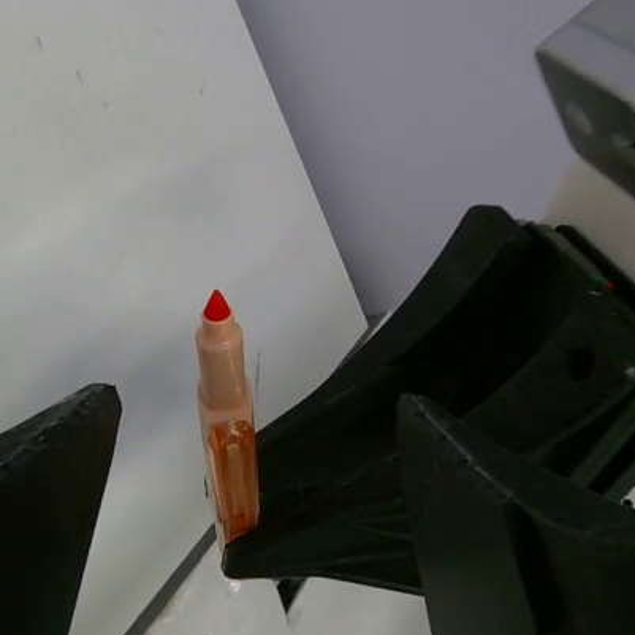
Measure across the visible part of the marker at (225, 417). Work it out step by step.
True size ≈ 1.3 cm
Opposite edges: (200, 419), (252, 415)
Size in the image = √((252 − 200)² + (419 − 415)²) = 52 px
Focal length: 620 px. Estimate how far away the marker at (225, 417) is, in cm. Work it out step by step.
Depth = focal length × true size / size in the image = 620 × 1.3 / 52 = 15.5 cm
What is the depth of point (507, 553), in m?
0.079
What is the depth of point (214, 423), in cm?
15.7
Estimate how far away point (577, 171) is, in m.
0.180
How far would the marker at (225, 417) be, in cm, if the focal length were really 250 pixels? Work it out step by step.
Depth = focal length × true size / size in the image = 250 × 1.3 / 52 = 6.2 cm
